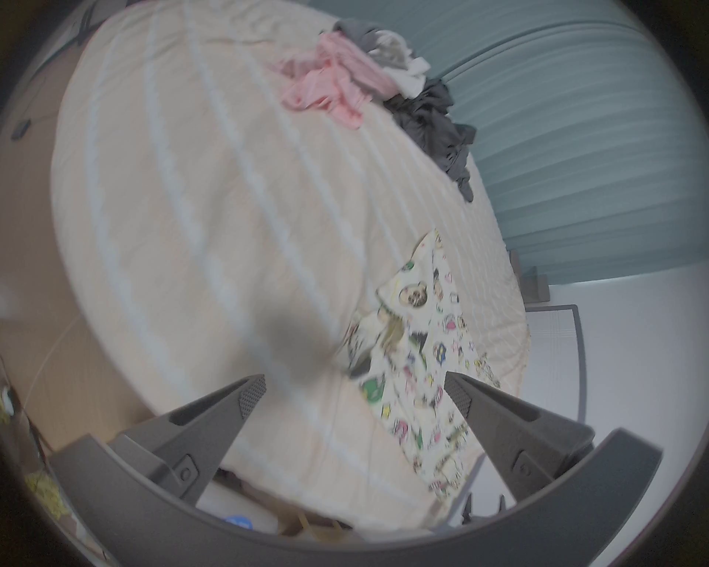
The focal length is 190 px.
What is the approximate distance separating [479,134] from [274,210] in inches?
58.93

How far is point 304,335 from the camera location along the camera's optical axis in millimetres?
186

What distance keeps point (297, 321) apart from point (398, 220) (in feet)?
0.748

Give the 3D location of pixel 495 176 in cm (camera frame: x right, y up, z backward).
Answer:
(98.1, 74.3, -101.7)

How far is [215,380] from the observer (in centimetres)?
13.1

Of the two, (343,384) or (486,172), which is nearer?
(343,384)

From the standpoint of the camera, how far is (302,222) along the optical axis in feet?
0.654

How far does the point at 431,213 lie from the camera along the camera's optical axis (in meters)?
0.388

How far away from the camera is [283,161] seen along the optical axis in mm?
190

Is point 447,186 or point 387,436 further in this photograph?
point 447,186

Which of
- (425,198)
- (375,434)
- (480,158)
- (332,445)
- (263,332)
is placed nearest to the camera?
(263,332)

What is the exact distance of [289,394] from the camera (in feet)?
0.550

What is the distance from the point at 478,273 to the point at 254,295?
2.053 feet

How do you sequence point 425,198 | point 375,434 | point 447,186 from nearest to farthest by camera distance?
point 375,434
point 425,198
point 447,186

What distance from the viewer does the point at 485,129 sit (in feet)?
2.859

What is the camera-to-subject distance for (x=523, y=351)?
2.066 ft

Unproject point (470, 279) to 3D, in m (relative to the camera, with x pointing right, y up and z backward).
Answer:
(0.332, 0.013, -0.491)

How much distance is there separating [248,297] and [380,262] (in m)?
0.175

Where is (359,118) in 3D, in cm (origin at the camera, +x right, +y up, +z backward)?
(1.2, 29.7, -27.6)

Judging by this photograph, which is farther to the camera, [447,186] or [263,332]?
[447,186]

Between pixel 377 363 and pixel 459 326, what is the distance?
0.942ft

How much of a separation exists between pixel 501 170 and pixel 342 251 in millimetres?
1455

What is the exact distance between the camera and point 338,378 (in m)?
0.200
